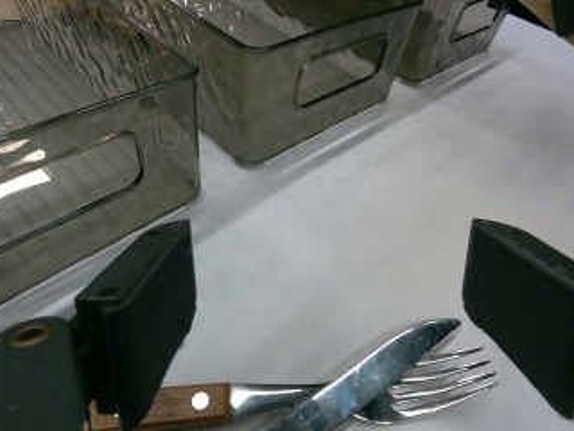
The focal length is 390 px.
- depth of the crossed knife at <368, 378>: 6.3 inches
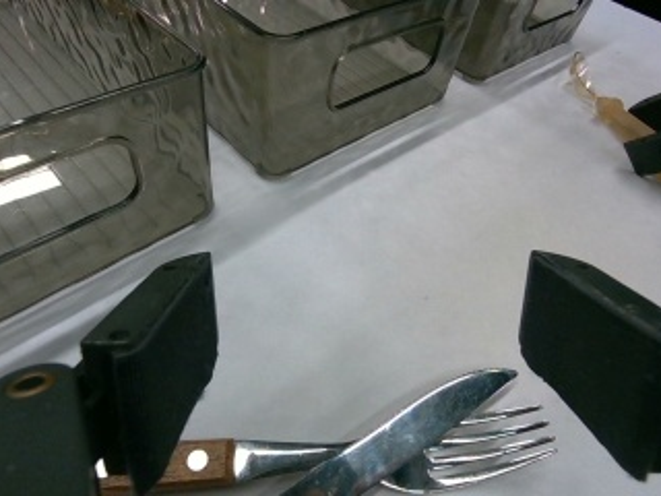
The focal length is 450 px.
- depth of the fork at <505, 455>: 6.3 inches
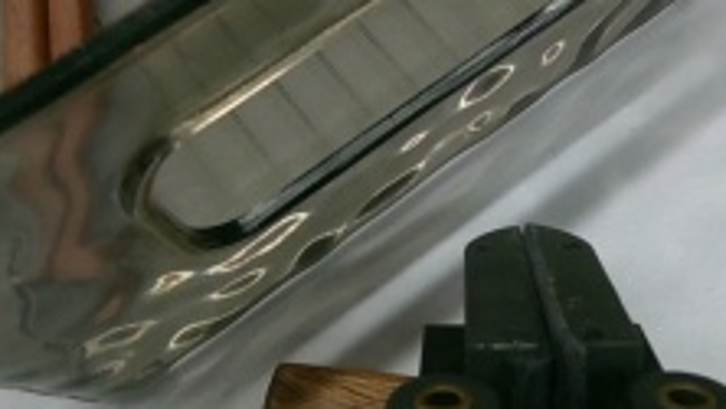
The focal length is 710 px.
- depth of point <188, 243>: 3.7 inches
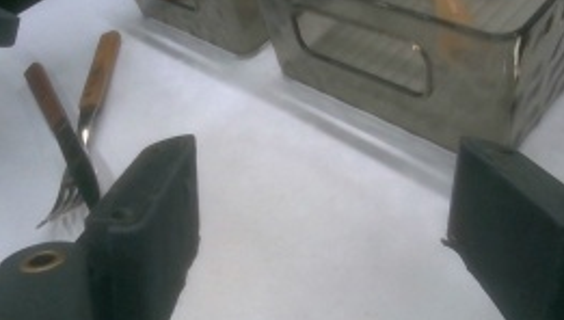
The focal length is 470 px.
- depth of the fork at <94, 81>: 13.4 inches
